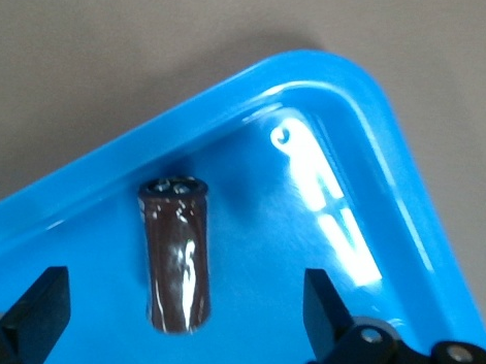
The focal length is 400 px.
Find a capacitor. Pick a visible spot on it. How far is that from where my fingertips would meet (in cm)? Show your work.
Where the fingertips would meet: at (186, 290), depth: about 16.4 cm
Capacitor: at (175, 253), depth: about 16.2 cm
Ahead = object depth - fingertip depth = 16.2 - 16.4 = -0.2 cm
Right of the fingertips: about -0.4 cm
Down from the fingertips: about -1.6 cm
Distance = sqrt(ahead^2 + right^2 + down^2) = sqrt((-0.2)^2 + (-0.4)^2 + (-1.6)^2) = 1.7 cm
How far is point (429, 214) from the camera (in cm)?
15.6
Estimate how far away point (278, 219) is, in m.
0.187
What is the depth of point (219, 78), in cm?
17.6
